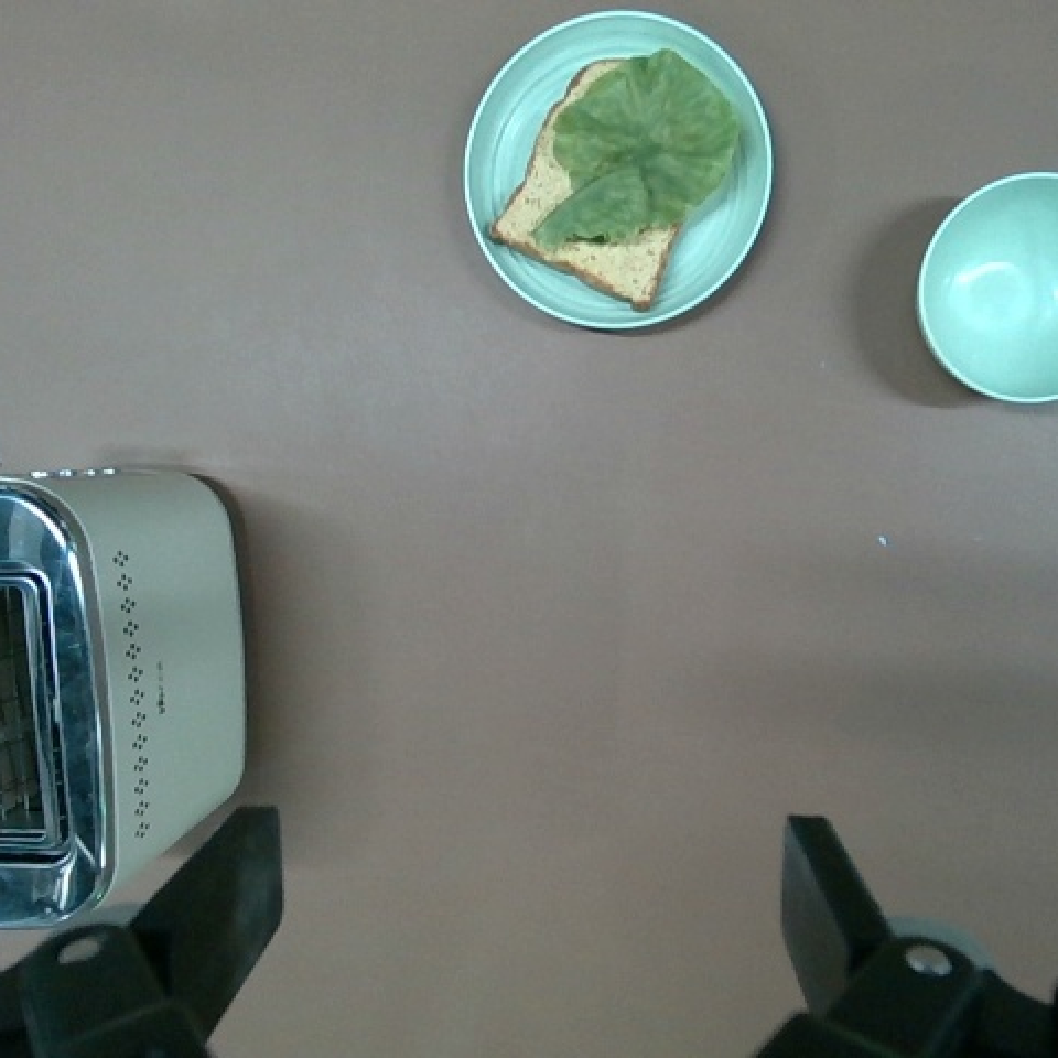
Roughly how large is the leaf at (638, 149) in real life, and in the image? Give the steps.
Real size: about 14.2 cm
Endpoints: (543, 245), (708, 80)
Apparent size = sqrt((708 - 543)^2 + (245 - 80)^2) = 233 px
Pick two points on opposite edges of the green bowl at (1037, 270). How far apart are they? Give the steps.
Real size: about 13.4 cm
Endpoints: (1034, 173), (1034, 402)
Apparent size = 402 - 173 = 229 px
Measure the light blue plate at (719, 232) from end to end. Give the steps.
Real size: about 19.6 cm
Endpoints: (506, 282), (731, 57)
Apparent size = sqrt((731 - 506)^2 + (282 - 57)^2) = 318 px
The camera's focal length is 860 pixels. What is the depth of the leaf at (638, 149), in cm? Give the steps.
Depth = focal length * real size / apparent size = 860 * 14.2 / 233 = 52.4 cm
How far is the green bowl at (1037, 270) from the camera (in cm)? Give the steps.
Depth = focal length * real size / apparent size = 860 * 13.4 / 229 = 50.3 cm
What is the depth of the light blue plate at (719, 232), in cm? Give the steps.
Depth = focal length * real size / apparent size = 860 * 19.6 / 318 = 53.0 cm
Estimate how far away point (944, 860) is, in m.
0.591
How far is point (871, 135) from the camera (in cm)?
54.5
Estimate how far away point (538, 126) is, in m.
0.549
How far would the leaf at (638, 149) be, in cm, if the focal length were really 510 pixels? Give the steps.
Depth = focal length * real size / apparent size = 510 * 14.2 / 233 = 31.1 cm
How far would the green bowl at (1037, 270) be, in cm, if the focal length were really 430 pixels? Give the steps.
Depth = focal length * real size / apparent size = 430 * 13.4 / 229 = 25.2 cm
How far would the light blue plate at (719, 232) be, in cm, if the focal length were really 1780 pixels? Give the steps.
Depth = focal length * real size / apparent size = 1780 * 19.6 / 318 = 109.7 cm
